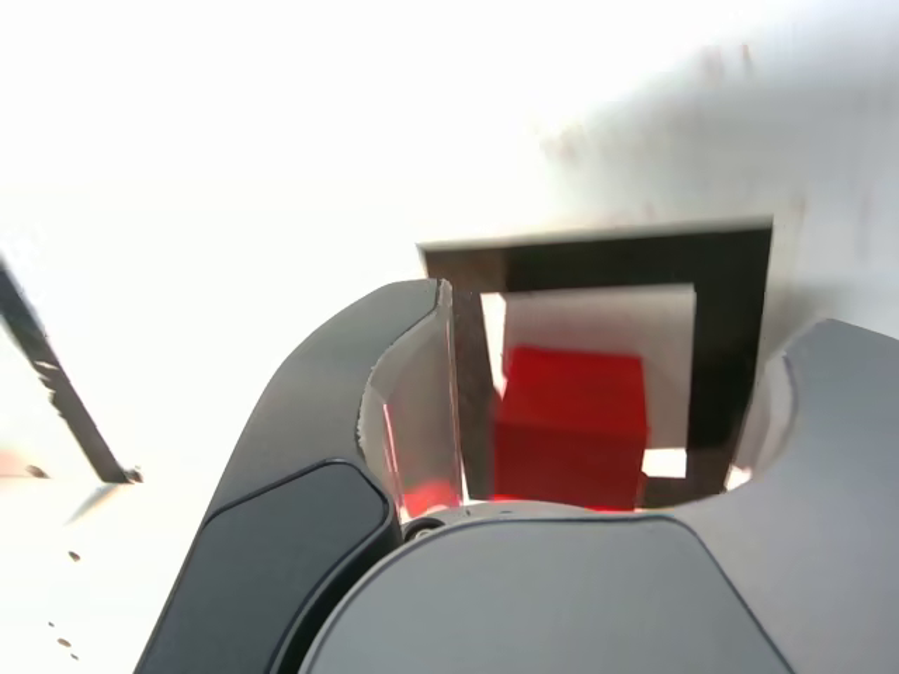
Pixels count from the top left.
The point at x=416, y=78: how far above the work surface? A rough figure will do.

0 centimetres

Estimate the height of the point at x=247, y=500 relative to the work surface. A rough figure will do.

11 centimetres

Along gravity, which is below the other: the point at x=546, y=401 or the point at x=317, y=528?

the point at x=546, y=401

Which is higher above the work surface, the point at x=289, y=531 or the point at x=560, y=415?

the point at x=289, y=531

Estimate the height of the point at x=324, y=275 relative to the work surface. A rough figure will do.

0 centimetres

